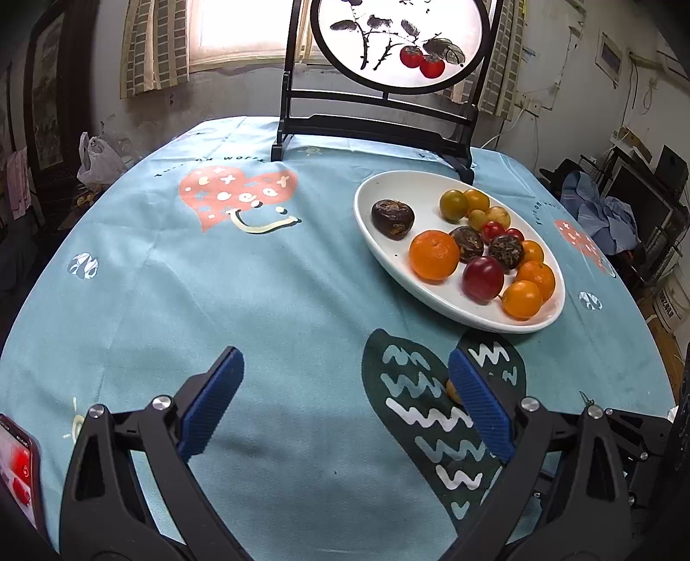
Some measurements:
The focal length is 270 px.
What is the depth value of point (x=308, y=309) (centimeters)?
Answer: about 20 centimeters
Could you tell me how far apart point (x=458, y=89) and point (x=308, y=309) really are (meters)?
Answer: about 0.93 meters
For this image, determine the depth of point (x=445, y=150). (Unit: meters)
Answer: about 0.46 meters
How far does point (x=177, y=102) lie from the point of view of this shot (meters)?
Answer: about 0.80 meters
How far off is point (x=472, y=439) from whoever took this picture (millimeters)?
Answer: about 141 millimeters
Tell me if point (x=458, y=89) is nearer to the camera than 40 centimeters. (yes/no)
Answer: no
